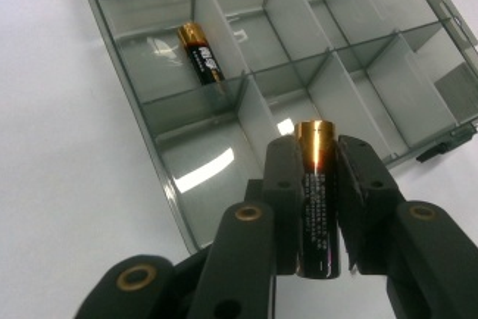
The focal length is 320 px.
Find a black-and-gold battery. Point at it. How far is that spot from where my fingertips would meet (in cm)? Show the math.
Where the fingertips would meet: at (312, 163), depth: about 11.4 cm
Black-and-gold battery: at (318, 249), depth: about 9.0 cm
Forward = object depth - fingertip depth = 9.0 - 11.4 = -2.4 cm
Right of the fingertips: about 0.0 cm
Down from the fingertips: about 2.3 cm
Distance = sqrt(forward^2 + right^2 + down^2) = sqrt((-2.4)^2 + 0.0^2 + 2.3^2) = 3.3 cm
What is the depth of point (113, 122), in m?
0.160
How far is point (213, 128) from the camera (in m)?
0.174
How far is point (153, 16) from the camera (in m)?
0.176
